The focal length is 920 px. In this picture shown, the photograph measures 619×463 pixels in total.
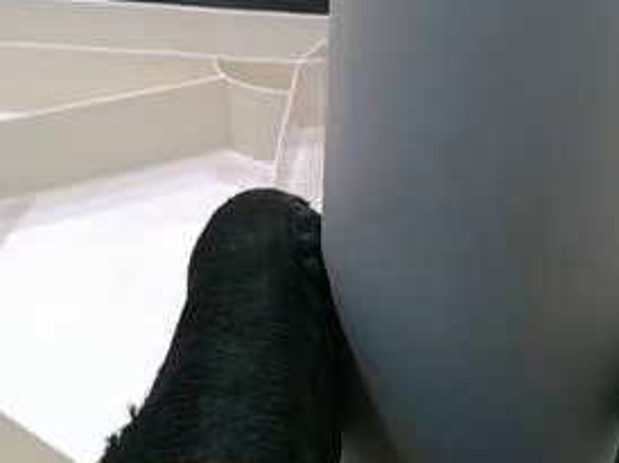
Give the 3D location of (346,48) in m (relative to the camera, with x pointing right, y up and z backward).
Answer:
(0.003, 0.014, -0.070)

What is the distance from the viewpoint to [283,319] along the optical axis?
0.075 m

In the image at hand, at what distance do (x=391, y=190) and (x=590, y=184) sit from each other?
0.60 inches

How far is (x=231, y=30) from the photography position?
0.388m

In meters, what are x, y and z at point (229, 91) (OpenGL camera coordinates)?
(-0.030, 0.054, -0.362)

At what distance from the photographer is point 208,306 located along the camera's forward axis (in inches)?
2.96

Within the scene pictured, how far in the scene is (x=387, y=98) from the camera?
2.70 inches

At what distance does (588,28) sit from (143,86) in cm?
32.5

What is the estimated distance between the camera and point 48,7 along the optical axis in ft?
1.292

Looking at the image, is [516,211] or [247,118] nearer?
[516,211]

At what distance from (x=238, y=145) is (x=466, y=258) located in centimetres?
28.8

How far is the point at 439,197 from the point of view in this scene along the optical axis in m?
0.070

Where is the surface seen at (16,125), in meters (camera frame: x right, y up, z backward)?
(-0.100, 0.037, -0.332)

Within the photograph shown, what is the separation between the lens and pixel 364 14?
6.7cm

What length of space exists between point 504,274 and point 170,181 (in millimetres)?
271

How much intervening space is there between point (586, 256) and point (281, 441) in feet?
0.091

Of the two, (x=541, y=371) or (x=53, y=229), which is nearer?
(x=541, y=371)

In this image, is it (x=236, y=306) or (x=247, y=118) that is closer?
(x=236, y=306)

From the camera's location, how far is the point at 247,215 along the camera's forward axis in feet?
0.274

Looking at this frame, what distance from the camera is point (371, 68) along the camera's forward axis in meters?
0.069
